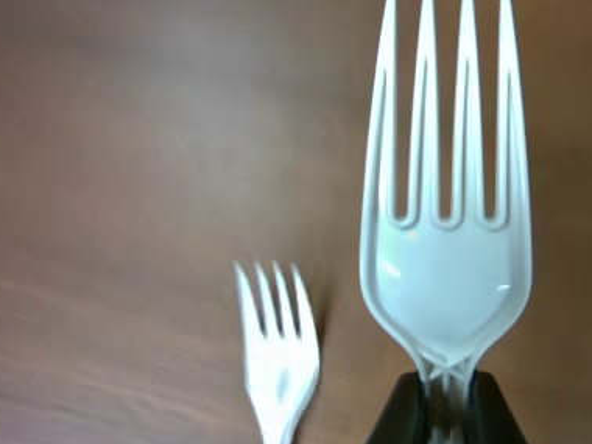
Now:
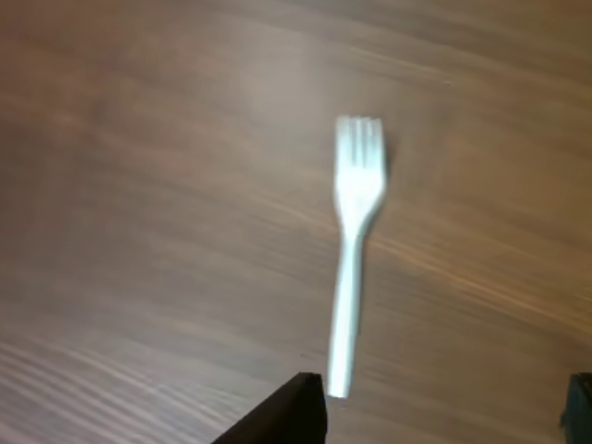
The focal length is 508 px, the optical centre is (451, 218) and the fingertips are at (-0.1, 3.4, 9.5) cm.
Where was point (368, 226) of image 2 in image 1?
[298, 421]
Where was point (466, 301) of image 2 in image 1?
out of view
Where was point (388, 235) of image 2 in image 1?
[328, 428]
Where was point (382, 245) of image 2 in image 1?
out of view
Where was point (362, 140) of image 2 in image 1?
[272, 302]
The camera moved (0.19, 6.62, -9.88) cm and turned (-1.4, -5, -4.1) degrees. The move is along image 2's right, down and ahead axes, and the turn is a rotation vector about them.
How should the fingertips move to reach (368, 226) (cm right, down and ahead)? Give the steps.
In image 1: (298, 421)
Lens distortion: small
Without the rotation = (298, 421) rotated by (1.4, 5, 4.1) degrees = (333, 393)
Parallax in y = 393 − 226 = 167 px
Pixels from centre = 393 − 218 = 175 px
Depth = (focal length × move down − pixels from centre × move ahead) ÷ parallax = (508 × 6.62 − 175 × (-9.88)) ÷ 167 = (3362.96 − (-1729)) ÷ 167 = 5091.96 ÷ 167 = 30.5 cm
Right of the camera = (x − centre x) × depth ÷ focal length = (368 − 451) × 30.5 ÷ 508 = -5.0 cm
Down from the camera = (y − centre y) × depth ÷ focal length = (226 − 218) × 30.5 ÷ 508 = 0.5 cm
From the fingertips = (right, down, depth) − fingertips = (-5.0, 0.5, 30.5) − (-0.1, 3.4, 9.5) = (-4.9, -2.9, 21.0) cm
Is that point where the fingertips would close? no
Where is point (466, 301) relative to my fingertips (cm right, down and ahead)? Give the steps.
In image 1: out of view, so can't triangulate
Estimated depth ≈ 30.3 cm
Right of the camera = (x − centre x) × depth ÷ focal length = (466 − 451) × 30.3 ÷ 508 = 0.9 cm
Down from the camera = (y − centre y) × depth ÷ focal length = (301 − 218) × 30.3 ÷ 508 = 5.0 cm
From the fingertips = (right, down, depth) − fingertips = (0.9, 5.0, 30.3) − (-0.1, 3.4, 9.5) = (1.0, 1.6, 20.8) cm
Is that point where the fingertips would close? no
